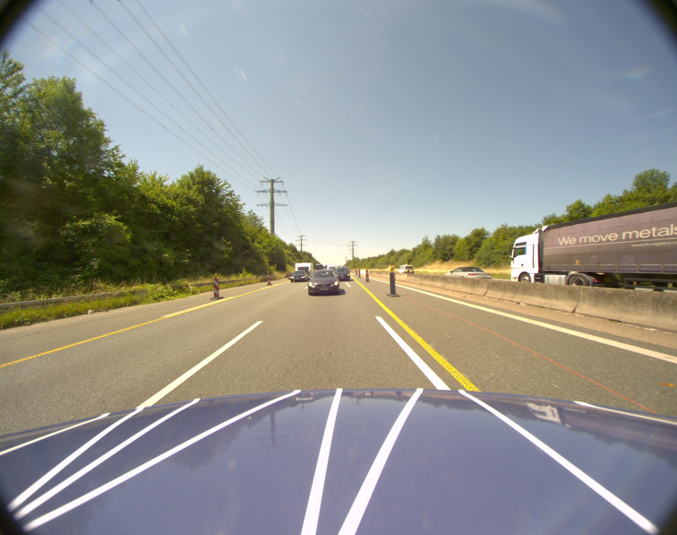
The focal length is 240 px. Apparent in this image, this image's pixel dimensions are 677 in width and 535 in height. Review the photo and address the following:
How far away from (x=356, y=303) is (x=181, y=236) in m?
23.2

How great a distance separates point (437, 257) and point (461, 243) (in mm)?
11622

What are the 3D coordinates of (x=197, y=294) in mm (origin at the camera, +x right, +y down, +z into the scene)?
(-10303, 1763, 17160)

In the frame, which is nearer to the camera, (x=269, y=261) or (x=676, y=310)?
(x=676, y=310)

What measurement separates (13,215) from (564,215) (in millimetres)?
63216

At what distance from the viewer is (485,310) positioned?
8315 millimetres

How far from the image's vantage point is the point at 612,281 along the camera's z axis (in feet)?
37.6

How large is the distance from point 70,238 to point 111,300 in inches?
251

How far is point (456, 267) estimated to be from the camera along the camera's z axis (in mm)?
54694

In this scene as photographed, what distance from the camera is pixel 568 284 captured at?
13842 mm

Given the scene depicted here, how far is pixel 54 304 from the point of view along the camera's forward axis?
9.35m

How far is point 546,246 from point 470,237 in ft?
141

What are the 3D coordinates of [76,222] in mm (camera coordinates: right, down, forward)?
(-15518, -2783, 13991)

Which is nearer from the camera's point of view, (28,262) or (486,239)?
(28,262)

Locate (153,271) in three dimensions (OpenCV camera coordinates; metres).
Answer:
(-13.83, 0.09, 17.69)

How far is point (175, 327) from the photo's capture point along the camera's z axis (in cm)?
752

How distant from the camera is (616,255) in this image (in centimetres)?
1135

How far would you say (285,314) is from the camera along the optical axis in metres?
8.77

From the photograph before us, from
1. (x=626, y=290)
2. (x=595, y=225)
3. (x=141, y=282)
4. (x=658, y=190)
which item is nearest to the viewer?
(x=626, y=290)

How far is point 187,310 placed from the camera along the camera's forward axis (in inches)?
415

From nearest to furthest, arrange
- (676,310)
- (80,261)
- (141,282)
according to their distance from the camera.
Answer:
(676,310)
(80,261)
(141,282)

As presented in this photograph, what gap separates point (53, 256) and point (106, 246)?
7.89ft

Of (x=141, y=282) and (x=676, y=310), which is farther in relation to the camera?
(x=141, y=282)
